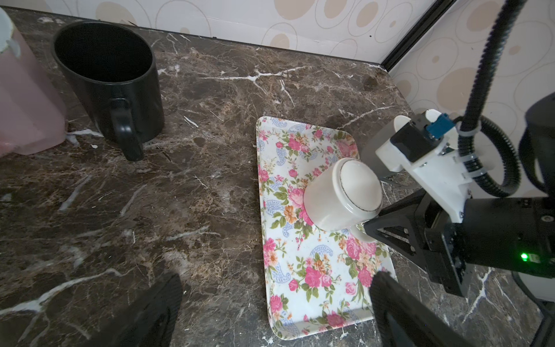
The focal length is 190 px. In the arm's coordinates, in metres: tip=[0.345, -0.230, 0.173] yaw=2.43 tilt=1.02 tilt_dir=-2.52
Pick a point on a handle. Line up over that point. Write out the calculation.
Handle: pixel (130, 143)
Spot straight below the gripper: (222, 289)
Gap right in the picture ≈ -0.116 m
Gap up in the picture ≈ 0.121 m
Picture right, in the arm's axes = (cos(yaw), sin(yaw)) = (cos(2.43), sin(2.43)) = (-0.757, 0.653)
Picture up, in the arm's axes = (-sin(yaw), cos(yaw)) = (-0.653, -0.757)
Move = gap right × picture right + gap up × picture up = -0.116 × (-0.757, 0.653) + 0.121 × (-0.653, -0.757) = (0.009, -0.167) m
New position = tip + move = (0.345, -0.230) + (0.009, -0.167) = (0.354, -0.397) m
Distance to move = √(0.009² + (-0.167)²) = 0.167 m
Lined up before moving (within 0.02 m)? 0.167 ≥ 0.02, so no
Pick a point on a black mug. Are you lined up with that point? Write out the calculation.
Black mug: pixel (105, 58)
Spot straight below the gripper: (222, 289)
Gap right in the picture ≈ -0.171 m
Gap up in the picture ≈ 0.218 m
Picture right, in the arm's axes = (cos(yaw), sin(yaw)) = (cos(2.43), sin(2.43)) = (-0.757, 0.653)
Picture up, in the arm's axes = (-sin(yaw), cos(yaw)) = (-0.653, -0.757)
Move = gap right × picture right + gap up × picture up = -0.171 × (-0.757, 0.653) + 0.218 × (-0.653, -0.757) = (-0.013, -0.277) m
New position = tip + move = (0.345, -0.230) + (-0.013, -0.277) = (0.332, -0.507) m
Distance to move = √((-0.013)² + (-0.277)²) = 0.277 m
Lined up (within 0.02 m)? 0.277 ≥ 0.02, so no
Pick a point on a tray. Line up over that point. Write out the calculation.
Tray: pixel (321, 266)
Spot straight below the gripper: (222, 289)
Gap right in the picture ≈ 0.134 m
Gap up in the picture ≈ 0.027 m
Picture right, in the arm's axes = (cos(yaw), sin(yaw)) = (cos(2.43), sin(2.43)) = (-0.757, 0.653)
Picture up, in the arm's axes = (-sin(yaw), cos(yaw)) = (-0.653, -0.757)
Move = gap right × picture right + gap up × picture up = 0.134 × (-0.757, 0.653) + 0.027 × (-0.653, -0.757) = (-0.119, 0.067) m
New position = tip + move = (0.345, -0.230) + (-0.119, 0.067) = (0.226, -0.163) m
Distance to move = √((-0.119)² + 0.067²) = 0.137 m
Lined up before moving (within 0.02 m)? 0.137 ≥ 0.02, so no
